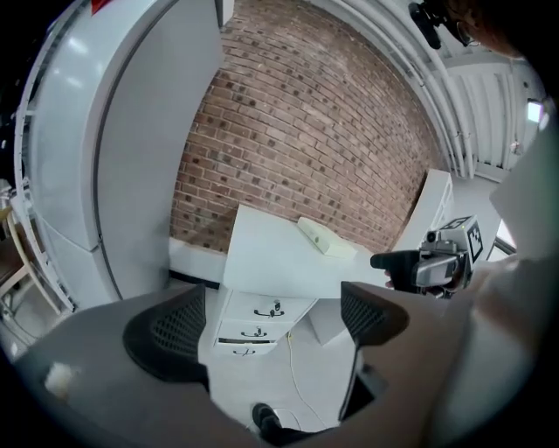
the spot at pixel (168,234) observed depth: 72 cm
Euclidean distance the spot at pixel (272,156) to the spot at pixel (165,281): 117 cm
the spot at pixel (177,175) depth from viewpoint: 67 cm
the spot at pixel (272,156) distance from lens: 74 cm
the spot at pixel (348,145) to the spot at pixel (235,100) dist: 78 cm
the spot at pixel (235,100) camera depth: 57 cm
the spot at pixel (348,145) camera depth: 79 cm
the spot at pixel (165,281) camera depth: 78 cm
